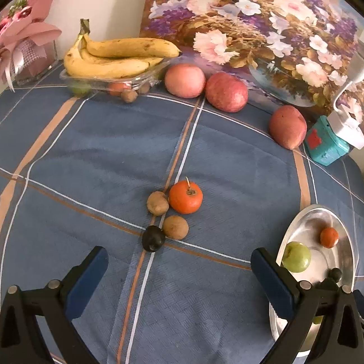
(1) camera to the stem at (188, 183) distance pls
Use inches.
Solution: 7.0
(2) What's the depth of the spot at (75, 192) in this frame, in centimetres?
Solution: 17.8
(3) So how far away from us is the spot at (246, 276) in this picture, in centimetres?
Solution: 16.9
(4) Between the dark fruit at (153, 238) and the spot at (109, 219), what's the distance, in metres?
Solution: 0.056
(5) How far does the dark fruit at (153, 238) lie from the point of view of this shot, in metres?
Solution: 0.157
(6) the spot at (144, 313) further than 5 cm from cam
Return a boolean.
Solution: true
